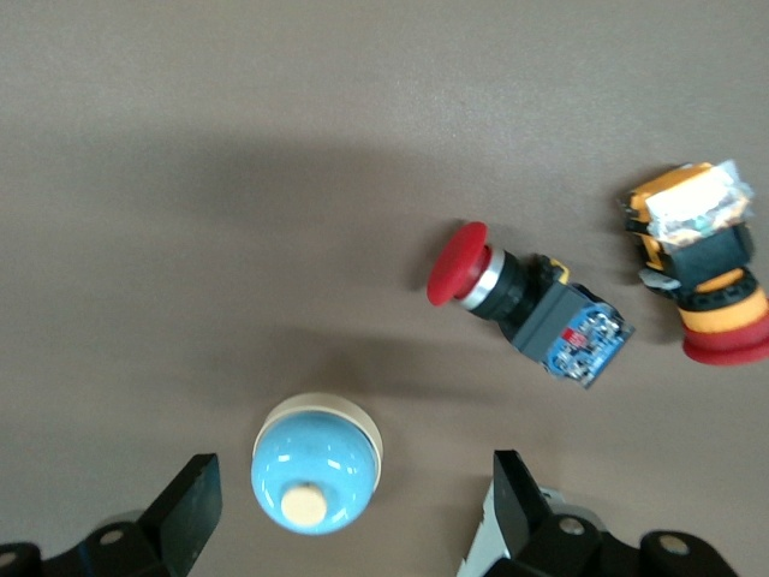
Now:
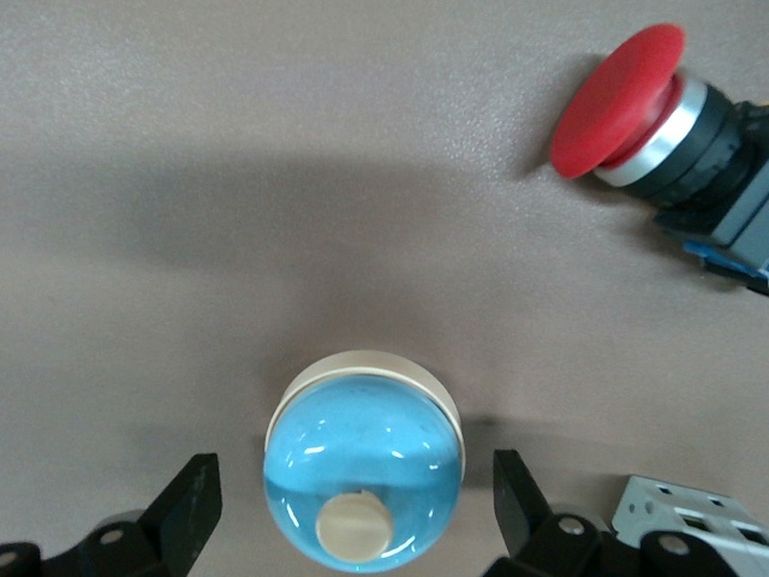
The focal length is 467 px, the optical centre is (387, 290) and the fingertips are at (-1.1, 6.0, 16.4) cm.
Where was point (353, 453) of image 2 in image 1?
[306, 461]
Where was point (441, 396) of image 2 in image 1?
[367, 426]
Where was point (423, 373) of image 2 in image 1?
[357, 410]
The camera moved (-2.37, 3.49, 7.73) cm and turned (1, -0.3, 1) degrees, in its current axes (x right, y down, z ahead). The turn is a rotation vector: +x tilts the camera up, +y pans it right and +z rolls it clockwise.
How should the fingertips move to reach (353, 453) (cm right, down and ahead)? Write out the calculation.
Match in image 1: (306, 461)
Lens distortion: small
Without the rotation = (306, 461) rotated by (-1, 0.3, -1) degrees = (311, 472)
Parallax in x = 311 - 353 = -42 px
Pixels from centre = 311 - 387 = -76 px
Depth = (focal length * move right - pixels from centre * move ahead) / parallax = (467 * (-2.37) - (-76) * 7.73) / (-42) = (-1106.79 - (-587.48)) / (-42) = -519.31 / (-42) = 12.4 cm
Right of the camera = (x - centre x) * depth / focal length = (353 - 387) * 12.4 / 467 = -0.9 cm
Down from the camera = (y - centre y) * depth / focal length = (453 - 290) * 12.4 / 467 = 4.3 cm
From the fingertips = (right, down, depth) - fingertips = (-0.9, 4.3, 12.4) - (-1.1, 6.0, 16.4) = (0.2, -1.7, -4.0) cm
Is that point where the fingertips would close? no
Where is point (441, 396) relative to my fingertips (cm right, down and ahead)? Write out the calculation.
Match in image 1: (367, 426)
Lens distortion: small
Without the rotation = (367, 426) rotated by (-1, 0.3, -1) degrees = (372, 435)
Parallax in x = 372 - 441 = -69 px
Pixels from centre = 372 - 387 = -15 px
Depth = (focal length * move right - pixels from centre * move ahead) / parallax = (467 * (-2.37) - (-15) * 7.73) / (-69) = (-1106.79 - (-115.95)) / (-69) = -990.84 / (-69) = 14.4 cm
Right of the camera = (x - centre x) * depth / focal length = (441 - 387) * 14.4 / 467 = 1.7 cm
Down from the camera = (y - centre y) * depth / focal length = (396 - 290) * 14.4 / 467 = 3.3 cm
From the fingertips = (right, down, depth) - fingertips = (1.7, 3.3, 14.4) - (-1.1, 6.0, 16.4) = (2.8, -2.7, -2.0) cm
Is that point where the fingertips would close? no
